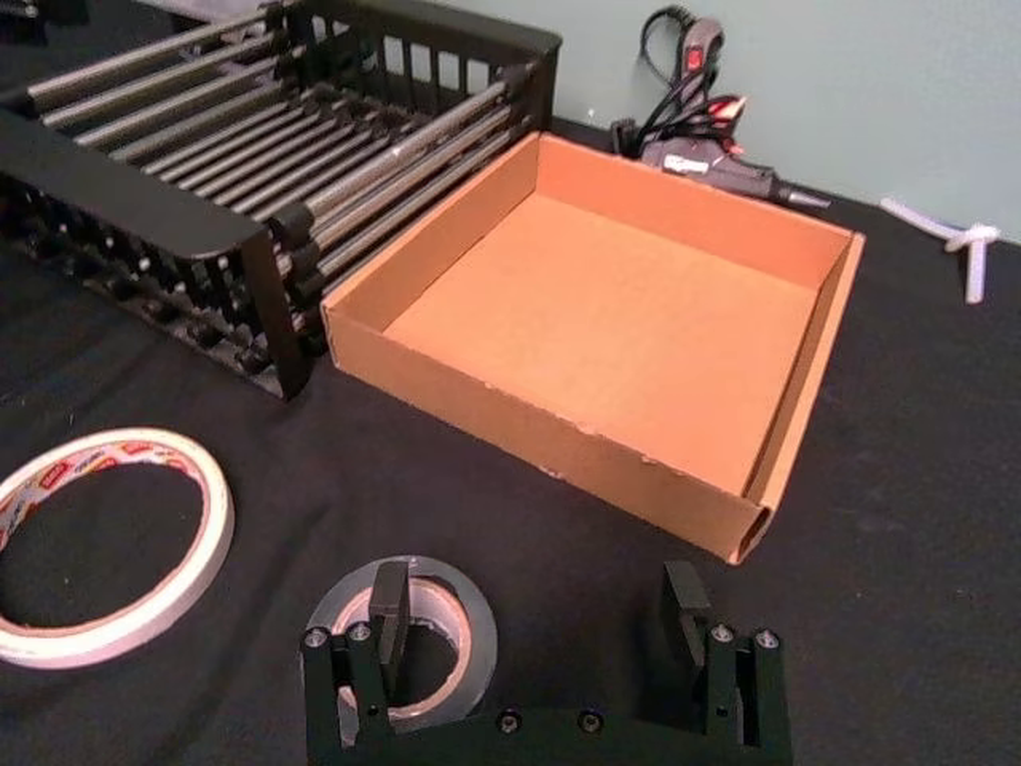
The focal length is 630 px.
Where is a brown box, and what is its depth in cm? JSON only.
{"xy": [618, 319], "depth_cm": 33.4}
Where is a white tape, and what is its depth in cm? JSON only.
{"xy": [115, 634], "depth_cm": 20.5}
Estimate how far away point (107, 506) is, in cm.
24.7
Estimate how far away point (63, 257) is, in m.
0.343
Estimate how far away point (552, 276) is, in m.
0.357
